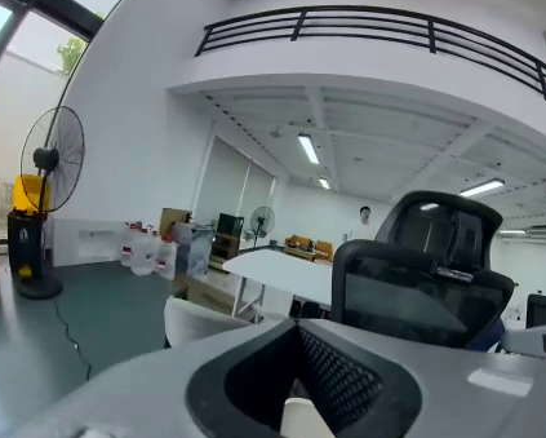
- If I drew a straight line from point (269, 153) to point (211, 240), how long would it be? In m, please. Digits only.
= 3.20
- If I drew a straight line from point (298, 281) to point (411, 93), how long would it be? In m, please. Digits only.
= 1.88
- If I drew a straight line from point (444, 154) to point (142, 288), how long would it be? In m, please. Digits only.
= 4.31
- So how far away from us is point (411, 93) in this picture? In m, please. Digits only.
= 1.34
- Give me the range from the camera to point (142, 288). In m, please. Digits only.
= 1.81
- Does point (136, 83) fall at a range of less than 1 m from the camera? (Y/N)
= N
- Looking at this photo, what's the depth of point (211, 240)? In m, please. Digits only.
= 3.44
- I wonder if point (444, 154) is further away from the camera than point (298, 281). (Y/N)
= Y
